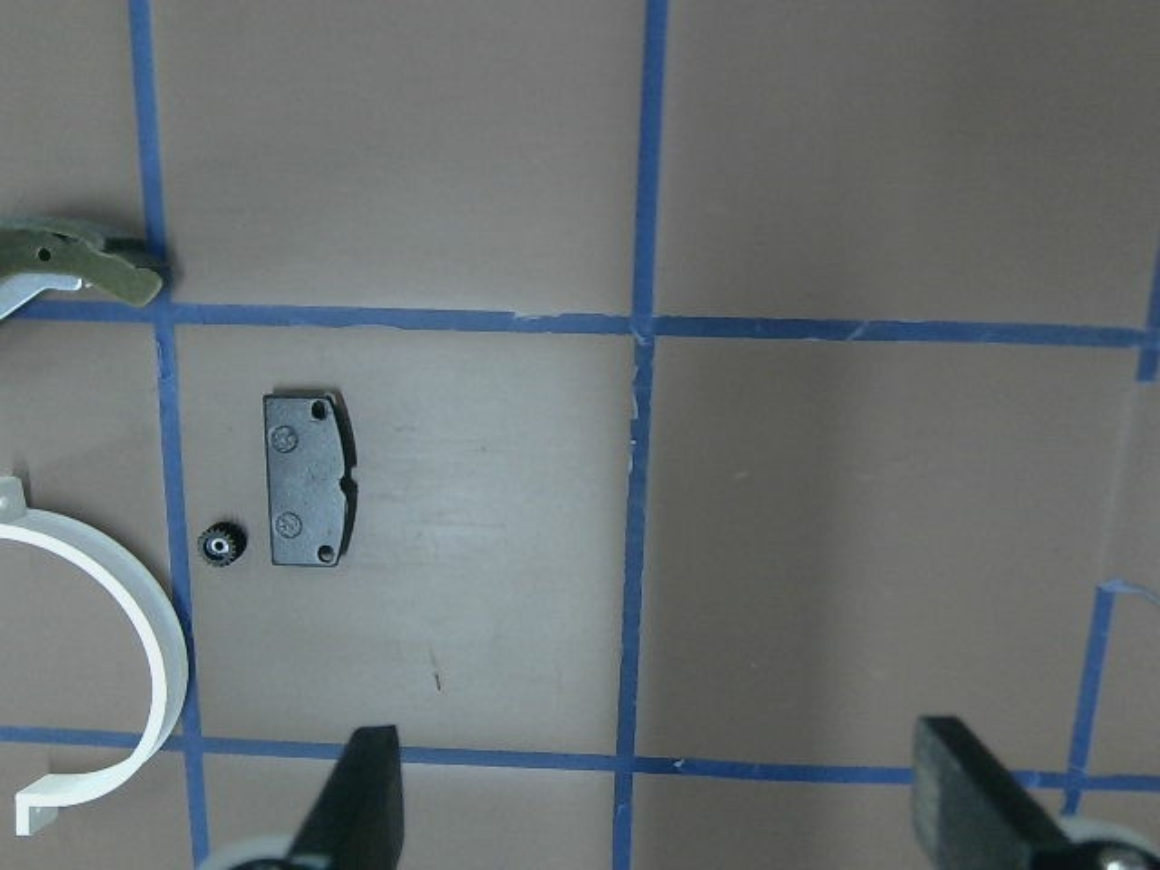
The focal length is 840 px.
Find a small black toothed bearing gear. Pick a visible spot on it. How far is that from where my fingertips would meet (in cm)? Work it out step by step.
Where the fingertips would meet: at (650, 739), depth ≈ 16.0 cm
Small black toothed bearing gear: at (223, 542), depth ≈ 43.4 cm
Forward = object depth - fingertip depth = 43.4 - 16.0 = 27.4 cm
Right of the fingertips ≈ -19.9 cm
Down from the fingertips ≈ -0.4 cm
Total distance = √(forward² + right² + down²) = √(27.4² + (-19.9)² + (-0.4)²) = 33.9 cm
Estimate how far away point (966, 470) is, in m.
0.418
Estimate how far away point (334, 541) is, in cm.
43.1
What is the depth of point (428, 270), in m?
0.409
